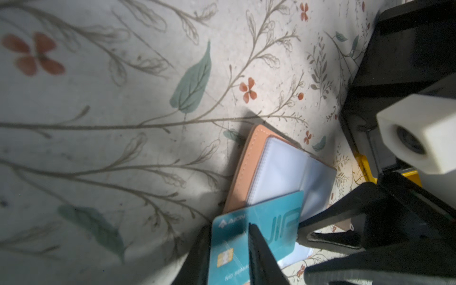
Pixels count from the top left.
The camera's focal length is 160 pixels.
**Question:** Tell the distance of the fingers tips to the holder at (246,168). A rough figure will do.
**Answer:** 37mm.

**Question:** Tell me the sideways offset of the teal credit card at (272,216) relative to the end effector. A rough figure will do.
**Answer:** Right 33mm.

**Question:** What is the remaining forward travel for the fingers to reach the teal credit card at (272,216)? A rough figure will do.
**Answer:** 20mm.

